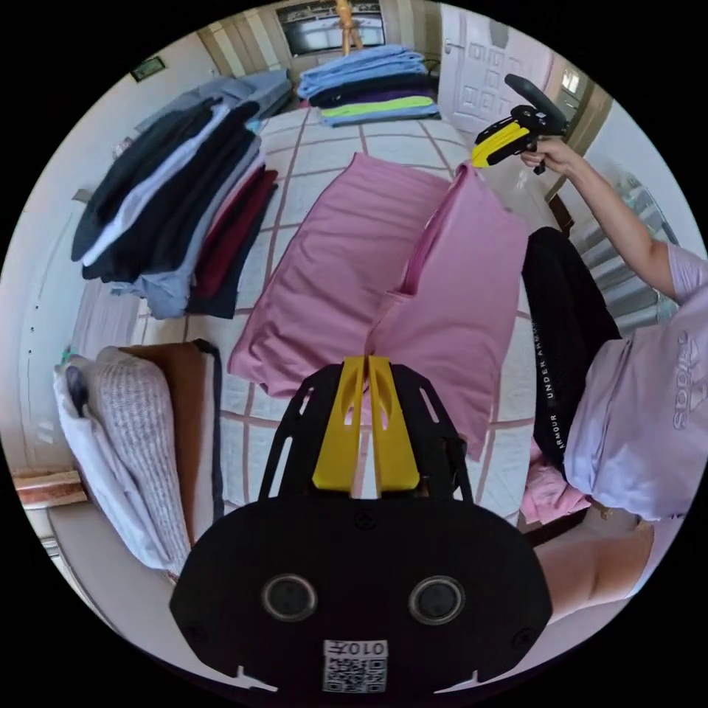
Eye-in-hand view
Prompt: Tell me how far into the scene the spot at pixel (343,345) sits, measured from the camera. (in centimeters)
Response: approx. 32.4 centimeters

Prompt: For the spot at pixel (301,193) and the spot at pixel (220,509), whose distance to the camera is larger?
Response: the spot at pixel (301,193)

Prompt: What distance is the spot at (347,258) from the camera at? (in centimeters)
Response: approx. 33.7 centimeters

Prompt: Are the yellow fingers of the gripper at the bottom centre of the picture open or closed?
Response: closed, or nearly so

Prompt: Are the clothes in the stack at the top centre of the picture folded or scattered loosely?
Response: folded

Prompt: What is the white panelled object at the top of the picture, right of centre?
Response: a door

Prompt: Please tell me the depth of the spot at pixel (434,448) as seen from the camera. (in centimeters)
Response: approx. 7.0 centimeters

